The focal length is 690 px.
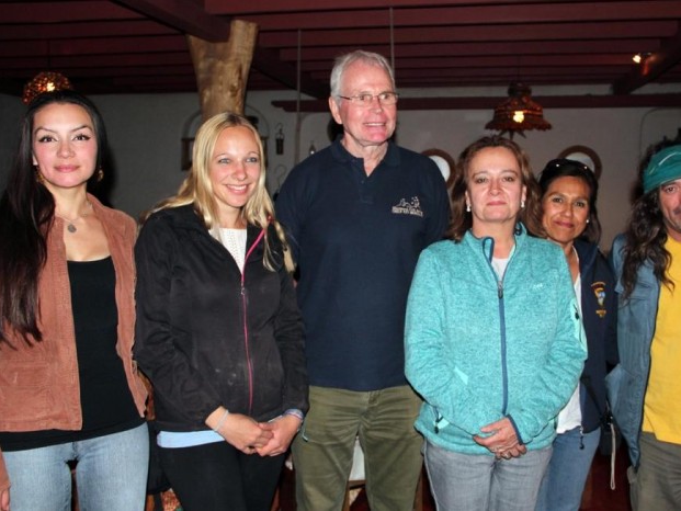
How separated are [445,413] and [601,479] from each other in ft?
8.69

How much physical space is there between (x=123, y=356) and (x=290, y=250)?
0.63 metres

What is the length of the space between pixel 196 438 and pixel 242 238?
0.61 metres

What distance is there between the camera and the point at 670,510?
2280mm

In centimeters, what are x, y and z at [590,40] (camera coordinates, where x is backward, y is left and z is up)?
(-712, -262, 225)

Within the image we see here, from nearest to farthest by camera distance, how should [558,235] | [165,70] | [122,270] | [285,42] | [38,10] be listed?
[122,270] → [558,235] → [38,10] → [285,42] → [165,70]

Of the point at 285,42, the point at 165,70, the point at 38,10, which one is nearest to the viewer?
the point at 38,10

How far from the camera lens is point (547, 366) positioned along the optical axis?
2104 millimetres

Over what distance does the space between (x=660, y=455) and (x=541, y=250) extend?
0.82 metres

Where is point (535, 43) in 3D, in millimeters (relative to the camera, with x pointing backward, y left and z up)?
(-7171, -2051, 2230)

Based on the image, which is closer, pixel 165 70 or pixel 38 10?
pixel 38 10

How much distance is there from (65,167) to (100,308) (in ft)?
1.37

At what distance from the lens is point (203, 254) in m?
2.05

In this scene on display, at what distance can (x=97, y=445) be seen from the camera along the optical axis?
1.98m

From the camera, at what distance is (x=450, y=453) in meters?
2.10

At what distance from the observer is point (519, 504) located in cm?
210

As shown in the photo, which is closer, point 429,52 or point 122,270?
point 122,270

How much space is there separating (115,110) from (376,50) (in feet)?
21.0

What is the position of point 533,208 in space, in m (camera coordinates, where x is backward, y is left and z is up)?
(-2.38, -0.67, 0.16)

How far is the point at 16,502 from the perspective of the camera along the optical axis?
1875 mm

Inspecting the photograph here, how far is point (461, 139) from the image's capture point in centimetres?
1101

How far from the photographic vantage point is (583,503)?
3.73m

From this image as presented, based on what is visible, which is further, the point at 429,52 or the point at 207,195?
the point at 429,52
